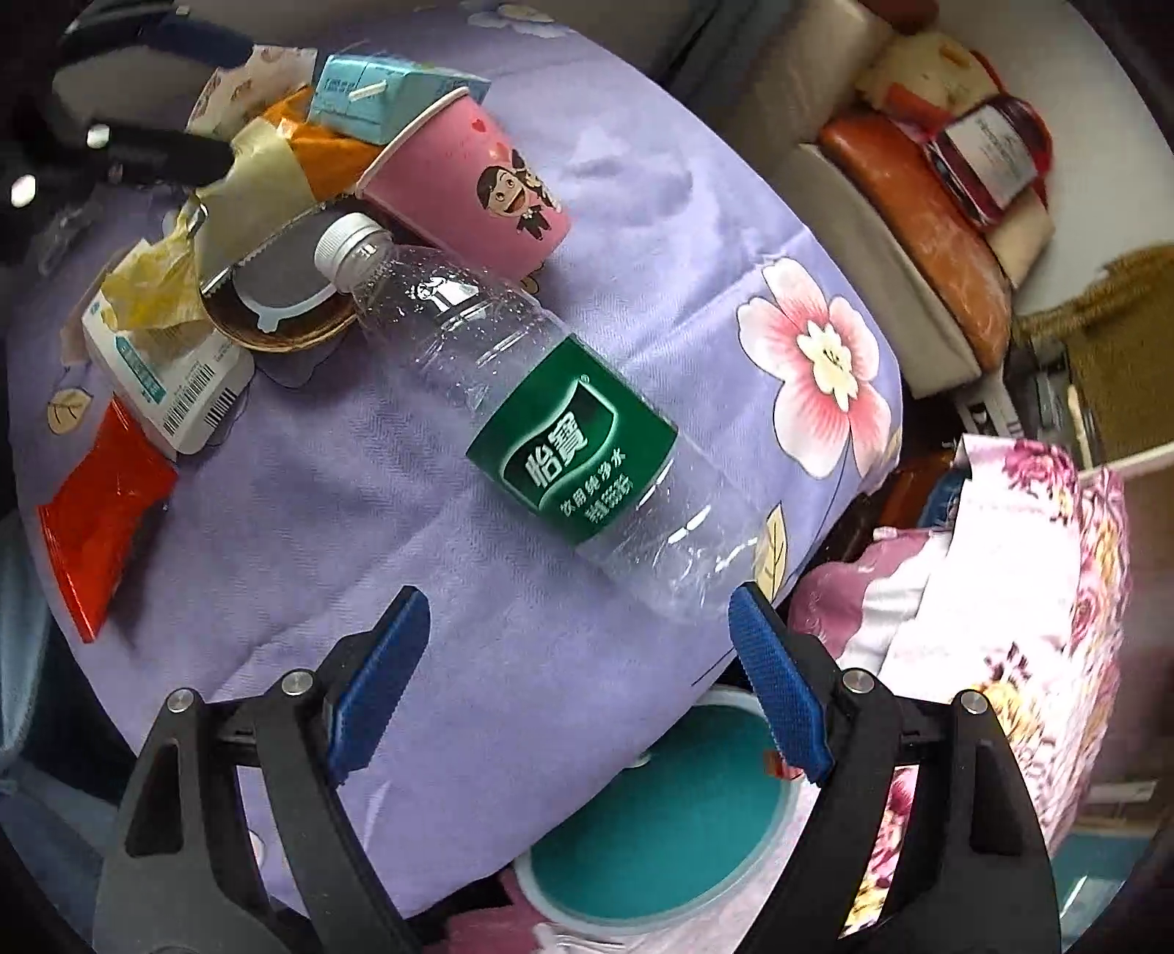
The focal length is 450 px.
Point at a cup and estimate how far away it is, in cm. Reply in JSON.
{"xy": [450, 177], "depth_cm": 14.4}
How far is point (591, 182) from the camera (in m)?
0.245
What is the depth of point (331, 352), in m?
0.186
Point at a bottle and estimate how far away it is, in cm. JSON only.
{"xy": [544, 415], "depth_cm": 14.5}
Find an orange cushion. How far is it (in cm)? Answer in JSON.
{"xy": [874, 153], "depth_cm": 58.9}
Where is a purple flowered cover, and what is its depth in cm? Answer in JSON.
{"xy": [332, 498], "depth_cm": 17.7}
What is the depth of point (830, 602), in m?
0.535
